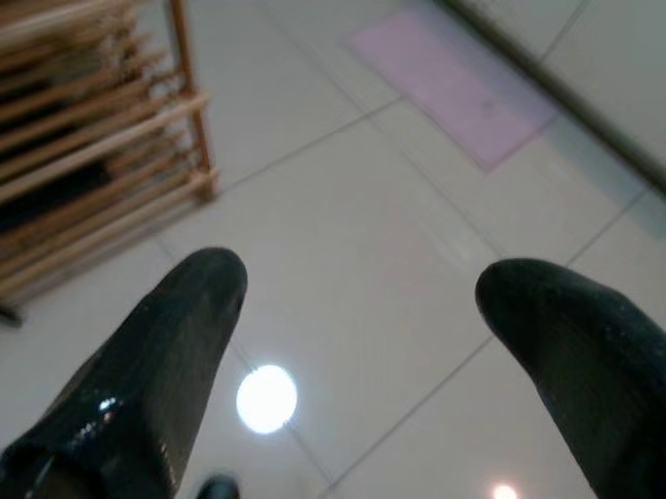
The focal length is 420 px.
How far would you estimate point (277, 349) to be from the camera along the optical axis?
720 mm

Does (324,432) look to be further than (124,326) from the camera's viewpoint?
Yes

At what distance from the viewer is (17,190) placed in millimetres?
515

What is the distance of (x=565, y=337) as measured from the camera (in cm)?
7.4

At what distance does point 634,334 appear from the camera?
0.06 m

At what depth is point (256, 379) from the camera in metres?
0.70

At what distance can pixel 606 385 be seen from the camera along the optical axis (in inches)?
2.58

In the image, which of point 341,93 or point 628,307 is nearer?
point 628,307

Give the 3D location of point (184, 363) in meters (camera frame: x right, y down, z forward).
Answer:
(-0.024, 0.019, 0.068)

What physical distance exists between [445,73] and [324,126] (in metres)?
0.35

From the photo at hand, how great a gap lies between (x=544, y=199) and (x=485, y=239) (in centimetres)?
17.8

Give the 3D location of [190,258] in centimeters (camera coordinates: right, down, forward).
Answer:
(-3.0, 0.2, 9.0)

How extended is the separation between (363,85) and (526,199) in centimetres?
43.6

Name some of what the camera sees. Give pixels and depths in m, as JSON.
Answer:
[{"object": "tiled floor", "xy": [343, 239], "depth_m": 0.820}]

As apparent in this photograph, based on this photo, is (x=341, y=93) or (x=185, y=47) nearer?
(x=185, y=47)

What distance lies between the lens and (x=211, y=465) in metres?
0.64

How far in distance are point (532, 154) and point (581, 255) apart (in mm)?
248

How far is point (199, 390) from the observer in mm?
78
